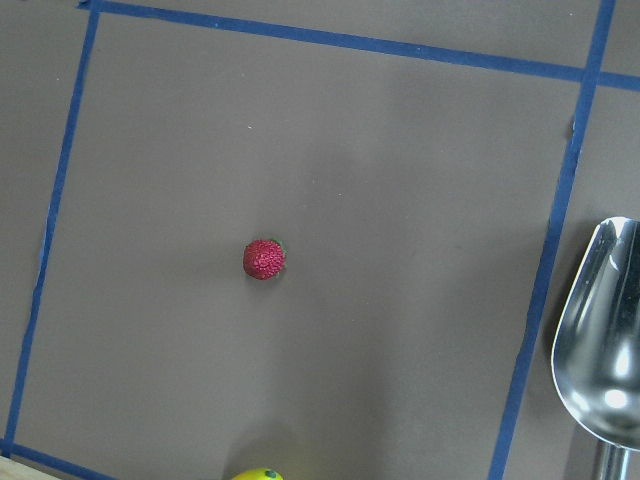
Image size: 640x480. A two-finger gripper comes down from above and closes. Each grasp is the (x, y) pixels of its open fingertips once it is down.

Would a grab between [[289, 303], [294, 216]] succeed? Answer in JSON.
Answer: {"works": false, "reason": "slips"}

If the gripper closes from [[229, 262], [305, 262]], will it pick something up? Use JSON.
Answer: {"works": true}

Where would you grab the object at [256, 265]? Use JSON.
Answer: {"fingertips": [[262, 225], [270, 292]]}

